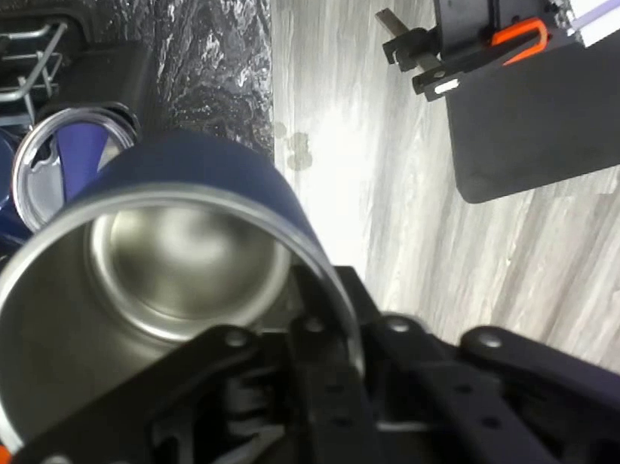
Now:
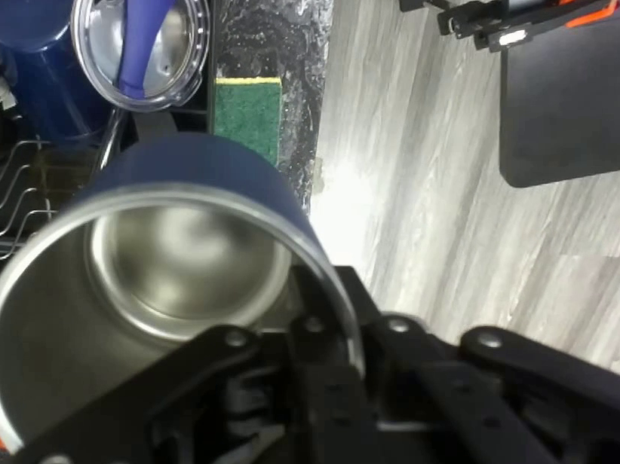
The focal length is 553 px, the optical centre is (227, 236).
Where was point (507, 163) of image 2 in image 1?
[463, 183]
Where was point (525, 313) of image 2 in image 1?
[524, 259]
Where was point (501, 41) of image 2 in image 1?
[436, 90]
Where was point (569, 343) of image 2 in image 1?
[571, 282]
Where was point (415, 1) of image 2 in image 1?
out of view
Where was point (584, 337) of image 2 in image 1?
[584, 275]
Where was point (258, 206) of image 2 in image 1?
moved
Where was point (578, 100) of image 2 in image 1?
[524, 122]
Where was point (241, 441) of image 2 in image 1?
on the gripper
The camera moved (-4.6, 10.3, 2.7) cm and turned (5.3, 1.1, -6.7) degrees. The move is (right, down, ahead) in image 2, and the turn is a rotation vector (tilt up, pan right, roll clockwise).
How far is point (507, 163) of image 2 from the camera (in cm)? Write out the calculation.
In image 1: (463, 183)
Lens distortion: small
Corrected for the turn = (463, 183) rotated by (-5.3, -1.1, 6.7) degrees = (452, 261)
Parallax in y = 261 - 163 = 98 px
Pixels from centre = 261 - 236 = 25 px
Depth = (focal length * move down - pixels from centre * move ahead) / parallax = (553 * 10.3 - 25 * 2.7) / 98 = (5695.9 - 67.5) / 98 = 5628.4 / 98 = 57.4 cm
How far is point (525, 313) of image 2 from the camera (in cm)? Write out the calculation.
In image 1: (524, 259)
Lens distortion: small
Corrected for the turn = (524, 259) rotated by (-5.3, -1.1, 6.7) degrees = (506, 344)
Parallax in y = 344 - 313 = 31 px
Pixels from centre = 344 - 236 = 108 px
Depth = (focal length * move down - pixels from centre * move ahead) / parallax = (553 * 10.3 - 108 * 2.7) / 31 = (5695.9 - 291.6) / 31 = 5404.3 / 31 = 174.3 cm
